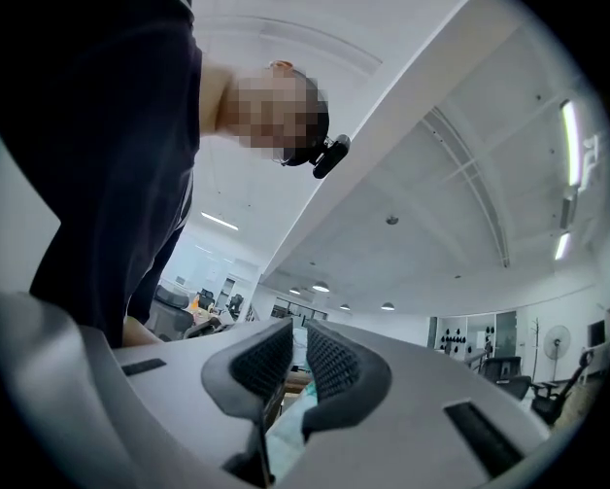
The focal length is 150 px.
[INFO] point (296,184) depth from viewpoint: 2.7 m
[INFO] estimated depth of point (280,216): 3.6 m
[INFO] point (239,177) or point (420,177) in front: Point (420,177)
